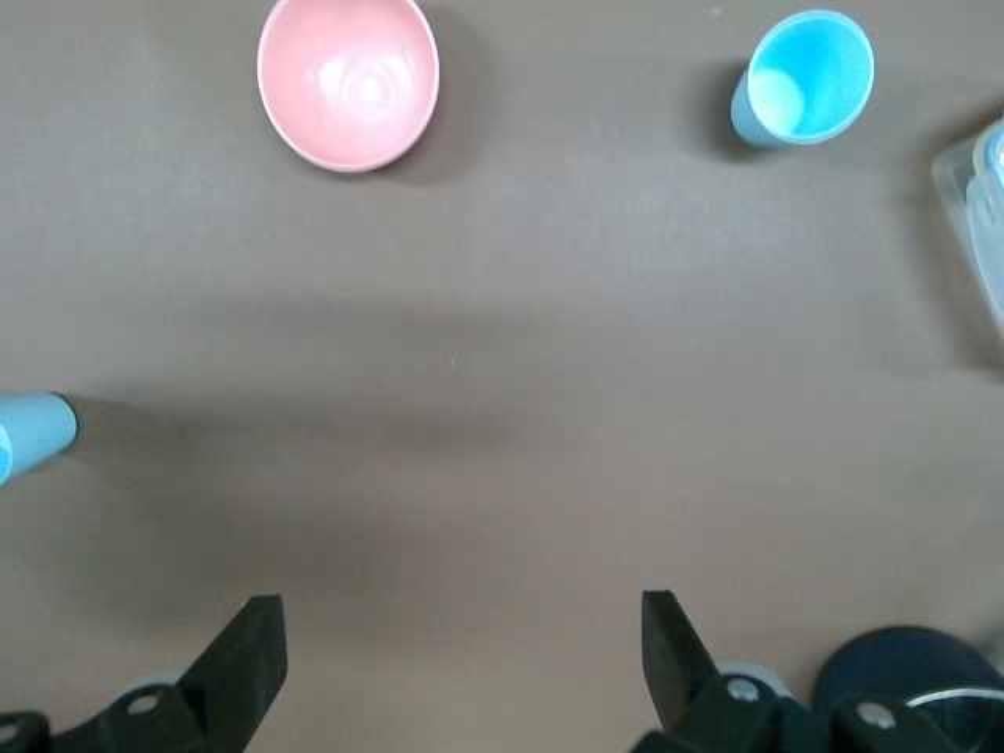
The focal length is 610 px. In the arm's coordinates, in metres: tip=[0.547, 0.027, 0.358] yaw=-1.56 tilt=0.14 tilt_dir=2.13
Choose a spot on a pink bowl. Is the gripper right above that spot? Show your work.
Pink bowl: at (347, 66)
Going straight down, the gripper lands at: (538, 370)
Error right in the picture ≈ -0.146 m
Error up in the picture ≈ 0.242 m
Picture right, in the arm's axes = (cos(yaw), sin(yaw)) = (cos(-1.56), sin(-1.56)) = (0.011, -1.000)
Picture up, in the arm's axes = (-sin(yaw), cos(yaw)) = (1.000, 0.011)
Move = error right × picture right + error up × picture up = -0.146 × (0.011, -1.000) + 0.242 × (1.000, 0.011) = (0.240, 0.149) m
Goal = tip + move = (0.547, 0.027) + (0.240, 0.149) = (0.787, 0.176) m
Distance to move = √(0.240² + 0.149²) = 0.282 m
Lined up (within 0.02 m)? 0.282 ≥ 0.02, so no
